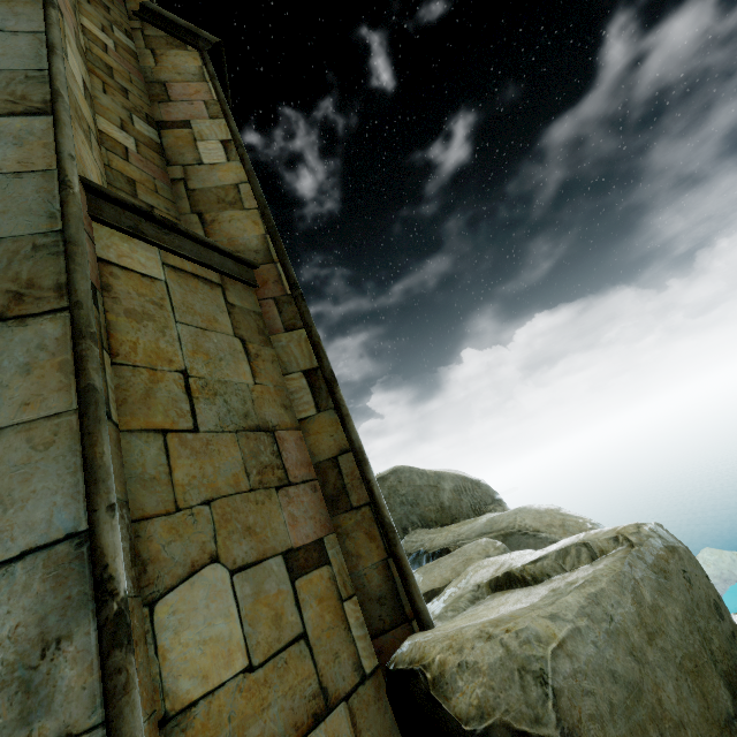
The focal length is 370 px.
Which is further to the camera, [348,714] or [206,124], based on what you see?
[206,124]

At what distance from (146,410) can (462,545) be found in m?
6.77

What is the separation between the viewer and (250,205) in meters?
4.12

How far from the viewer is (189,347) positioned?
256 cm

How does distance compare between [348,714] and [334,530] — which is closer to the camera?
[348,714]

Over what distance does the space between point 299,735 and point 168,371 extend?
6.78 feet

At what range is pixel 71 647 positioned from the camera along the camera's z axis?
1.28 metres

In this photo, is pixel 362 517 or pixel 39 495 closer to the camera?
pixel 39 495

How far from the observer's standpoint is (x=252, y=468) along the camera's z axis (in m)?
2.44

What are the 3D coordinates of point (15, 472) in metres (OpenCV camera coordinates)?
(-1.42, 0.42, 1.49)

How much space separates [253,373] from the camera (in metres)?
2.95

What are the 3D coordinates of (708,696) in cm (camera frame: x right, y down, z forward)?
(192, 185, 208)

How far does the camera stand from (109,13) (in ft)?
16.6

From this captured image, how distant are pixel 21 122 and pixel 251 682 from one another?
11.7ft

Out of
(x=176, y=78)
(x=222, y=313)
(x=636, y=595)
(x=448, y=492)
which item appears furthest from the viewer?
(x=448, y=492)

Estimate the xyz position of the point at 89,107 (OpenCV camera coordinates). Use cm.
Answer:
(-259, -242, 342)

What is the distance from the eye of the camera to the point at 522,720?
1.70m

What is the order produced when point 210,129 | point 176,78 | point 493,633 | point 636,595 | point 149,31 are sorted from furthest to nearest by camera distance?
point 149,31 → point 176,78 → point 210,129 → point 636,595 → point 493,633

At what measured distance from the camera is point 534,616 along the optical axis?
203 centimetres

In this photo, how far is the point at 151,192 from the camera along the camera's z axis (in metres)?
3.70

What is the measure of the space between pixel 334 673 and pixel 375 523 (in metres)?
0.93

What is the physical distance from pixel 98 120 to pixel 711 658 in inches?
255

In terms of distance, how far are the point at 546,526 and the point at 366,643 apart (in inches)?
218
